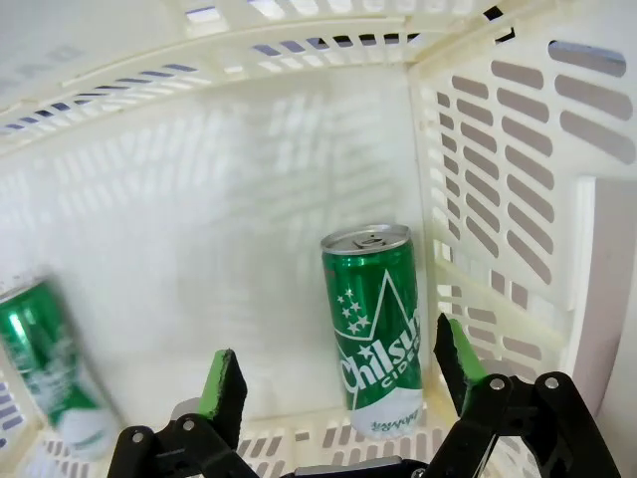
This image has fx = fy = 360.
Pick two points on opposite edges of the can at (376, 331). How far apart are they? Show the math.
Actual span ≈ 4.6 cm
Endpoints: (337, 338), (419, 325)
Span in the image = √((419 - 337)² + (338 - 325)²) = 83 px
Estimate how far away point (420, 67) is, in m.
0.186
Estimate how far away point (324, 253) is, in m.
0.185
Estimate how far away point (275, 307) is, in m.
0.231
